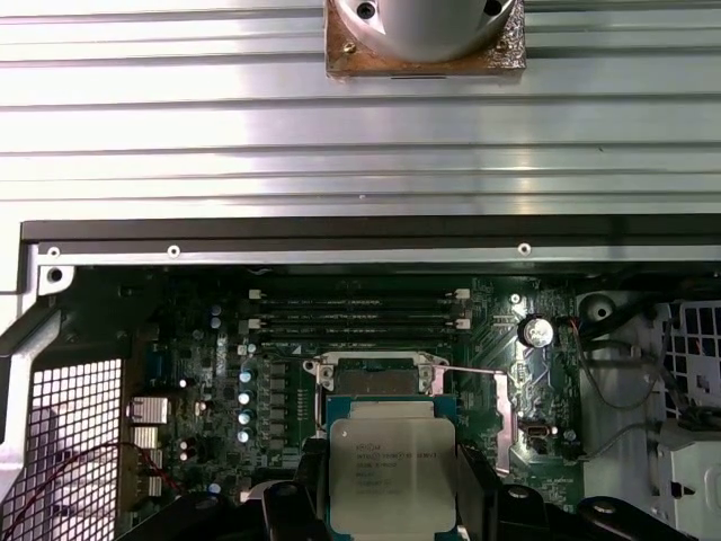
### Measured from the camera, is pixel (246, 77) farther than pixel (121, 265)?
Yes

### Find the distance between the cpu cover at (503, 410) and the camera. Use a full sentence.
The cpu cover at (503, 410) sits 26.1 cm from the camera.

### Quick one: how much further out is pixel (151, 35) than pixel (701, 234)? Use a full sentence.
The distance from the camera to pixel (151, 35) exceeds that to pixel (701, 234) by 20.1 cm.

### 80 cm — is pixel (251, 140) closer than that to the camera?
Yes

